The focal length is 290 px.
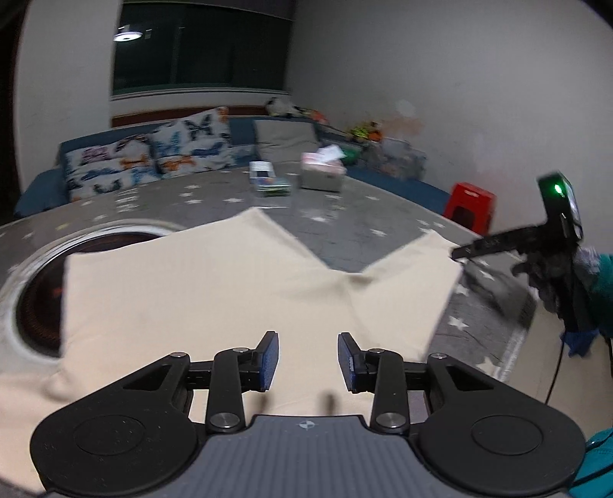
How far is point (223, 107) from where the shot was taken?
6.015ft

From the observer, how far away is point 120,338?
193mm

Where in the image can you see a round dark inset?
[42, 303]

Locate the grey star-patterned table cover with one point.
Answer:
(368, 226)

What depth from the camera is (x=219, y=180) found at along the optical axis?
22.58 inches

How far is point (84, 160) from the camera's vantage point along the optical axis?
1.274 m

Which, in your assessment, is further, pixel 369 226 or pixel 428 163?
pixel 428 163

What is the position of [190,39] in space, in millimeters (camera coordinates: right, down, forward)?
(-1163, -2269, 1944)

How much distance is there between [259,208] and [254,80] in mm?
3056

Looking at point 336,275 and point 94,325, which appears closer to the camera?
point 94,325

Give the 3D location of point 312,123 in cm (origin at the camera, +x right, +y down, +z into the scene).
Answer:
(4.2, -137.3, 244.6)

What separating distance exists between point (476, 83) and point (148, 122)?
250.6 centimetres

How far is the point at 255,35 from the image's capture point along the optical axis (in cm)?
232.7

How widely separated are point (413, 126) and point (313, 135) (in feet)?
3.015

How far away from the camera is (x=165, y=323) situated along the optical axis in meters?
0.216

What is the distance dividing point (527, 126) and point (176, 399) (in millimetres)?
2243

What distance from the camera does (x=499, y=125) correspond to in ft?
4.894

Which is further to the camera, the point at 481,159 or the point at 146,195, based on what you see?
the point at 481,159

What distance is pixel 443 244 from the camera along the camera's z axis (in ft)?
1.227
